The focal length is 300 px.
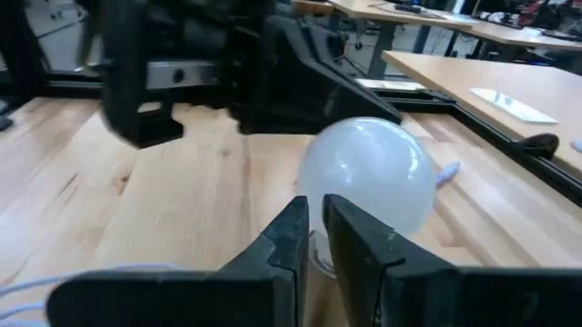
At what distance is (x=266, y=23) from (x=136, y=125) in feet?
0.24

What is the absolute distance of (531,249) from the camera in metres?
0.29

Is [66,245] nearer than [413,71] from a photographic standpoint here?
Yes

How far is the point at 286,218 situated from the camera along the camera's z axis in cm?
8.3

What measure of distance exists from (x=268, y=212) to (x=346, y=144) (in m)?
0.19

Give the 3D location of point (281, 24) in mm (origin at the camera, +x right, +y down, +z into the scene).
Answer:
(-4, -63, 135)

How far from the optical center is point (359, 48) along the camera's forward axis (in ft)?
11.05

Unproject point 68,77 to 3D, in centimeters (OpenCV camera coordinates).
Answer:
(-36.1, -13.7, 47.4)

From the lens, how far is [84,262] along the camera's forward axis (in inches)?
8.86

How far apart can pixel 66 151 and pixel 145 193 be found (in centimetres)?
13.0

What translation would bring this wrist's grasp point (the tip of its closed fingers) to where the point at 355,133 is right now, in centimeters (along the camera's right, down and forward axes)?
(1.7, -3.1, 1.9)

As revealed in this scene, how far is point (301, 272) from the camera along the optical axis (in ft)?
0.23

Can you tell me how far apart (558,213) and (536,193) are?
3.8 cm

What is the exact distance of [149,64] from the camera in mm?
104

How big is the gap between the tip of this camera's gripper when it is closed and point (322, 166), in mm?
24

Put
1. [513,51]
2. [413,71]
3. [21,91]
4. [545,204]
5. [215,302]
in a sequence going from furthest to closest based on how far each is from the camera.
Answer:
[513,51], [413,71], [21,91], [545,204], [215,302]

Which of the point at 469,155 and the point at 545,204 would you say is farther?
the point at 469,155

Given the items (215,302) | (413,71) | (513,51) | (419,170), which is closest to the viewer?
(215,302)

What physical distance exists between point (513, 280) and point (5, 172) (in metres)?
0.41

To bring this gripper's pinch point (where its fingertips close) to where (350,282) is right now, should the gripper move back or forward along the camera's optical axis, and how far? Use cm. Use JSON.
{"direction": "back", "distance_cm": 2.8}

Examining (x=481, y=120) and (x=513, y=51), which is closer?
(x=481, y=120)

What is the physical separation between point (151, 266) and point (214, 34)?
185 millimetres

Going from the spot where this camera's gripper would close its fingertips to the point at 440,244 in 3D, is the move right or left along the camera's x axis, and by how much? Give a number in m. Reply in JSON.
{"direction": "right", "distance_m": 0.135}

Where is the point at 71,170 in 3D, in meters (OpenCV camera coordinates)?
(-0.235, 0.009, 0.313)

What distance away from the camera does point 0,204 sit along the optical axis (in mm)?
262

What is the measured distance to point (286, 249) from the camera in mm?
66

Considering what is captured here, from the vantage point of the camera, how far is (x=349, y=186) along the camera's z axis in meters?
0.12
